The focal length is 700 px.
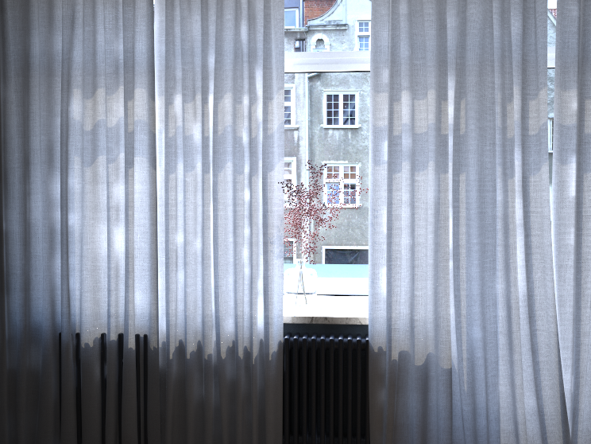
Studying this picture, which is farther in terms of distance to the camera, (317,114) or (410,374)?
(317,114)

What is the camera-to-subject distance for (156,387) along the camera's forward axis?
364cm

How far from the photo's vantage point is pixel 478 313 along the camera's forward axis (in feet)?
11.4

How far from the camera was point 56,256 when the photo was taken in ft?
12.2

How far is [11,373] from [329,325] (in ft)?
5.66

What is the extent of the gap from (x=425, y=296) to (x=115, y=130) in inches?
70.7

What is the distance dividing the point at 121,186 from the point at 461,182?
174cm

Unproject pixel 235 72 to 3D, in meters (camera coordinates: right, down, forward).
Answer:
(-0.30, -0.75, 3.53)

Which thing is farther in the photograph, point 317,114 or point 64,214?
point 317,114

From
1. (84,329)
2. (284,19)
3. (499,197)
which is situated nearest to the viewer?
(499,197)

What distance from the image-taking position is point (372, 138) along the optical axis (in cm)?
351

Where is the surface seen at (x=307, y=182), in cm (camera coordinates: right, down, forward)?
(6, -22, 394)

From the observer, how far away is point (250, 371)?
3.59m

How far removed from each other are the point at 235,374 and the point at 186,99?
4.64ft

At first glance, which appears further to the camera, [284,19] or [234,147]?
[284,19]

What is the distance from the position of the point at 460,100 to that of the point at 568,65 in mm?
542

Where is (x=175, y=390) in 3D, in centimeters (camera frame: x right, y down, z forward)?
(-62, 87, 365)

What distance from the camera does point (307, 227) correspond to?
3.73m

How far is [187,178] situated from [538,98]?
176 centimetres

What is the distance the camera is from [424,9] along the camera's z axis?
11.4 feet

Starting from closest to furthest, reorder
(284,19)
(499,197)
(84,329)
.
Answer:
1. (499,197)
2. (84,329)
3. (284,19)

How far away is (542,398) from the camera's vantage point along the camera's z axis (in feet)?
11.1

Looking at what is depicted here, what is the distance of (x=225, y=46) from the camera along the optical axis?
3.56 m
